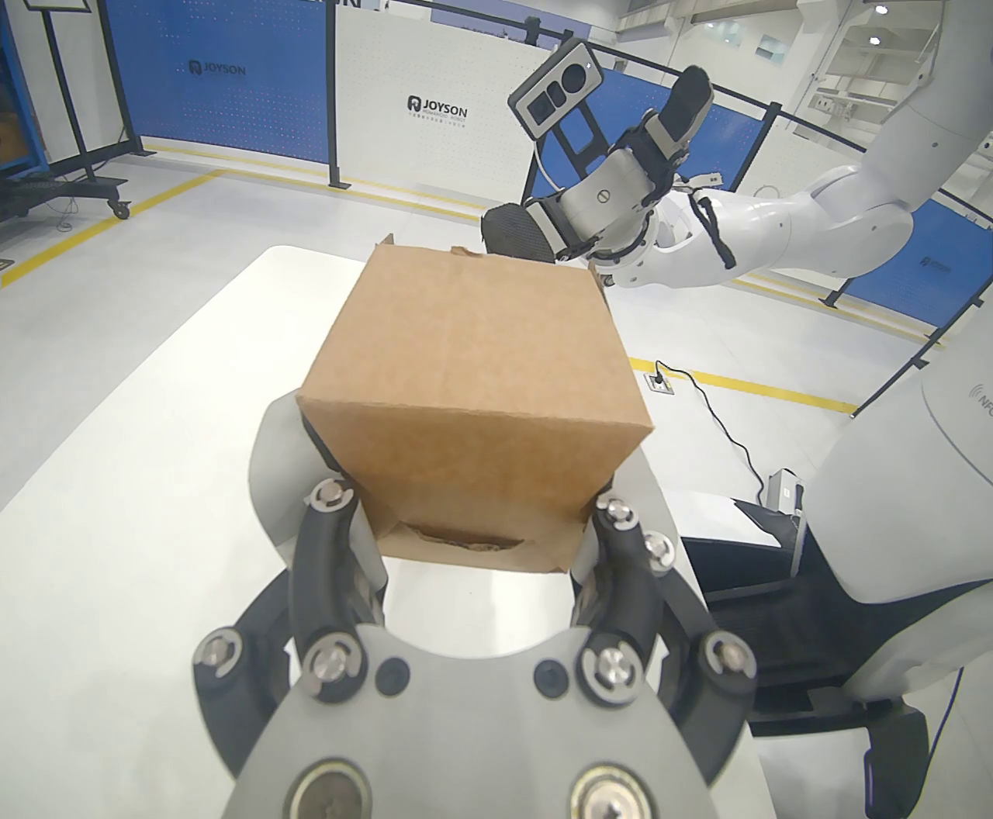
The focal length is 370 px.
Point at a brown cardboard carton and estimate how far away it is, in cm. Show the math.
Position in the image: (474, 391)
Endpoints: (303, 384), (646, 433)
Size in pixels = √((646 - 303)² + (433 - 384)²) = 346 px
Real size ≈ 7.7 cm
Distance from the camera = focal length × real size / size in pixels = 370 × 7.7 / 346 = 8.2 cm
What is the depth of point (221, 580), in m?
0.262
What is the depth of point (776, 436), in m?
1.615
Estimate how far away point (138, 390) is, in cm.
35.8
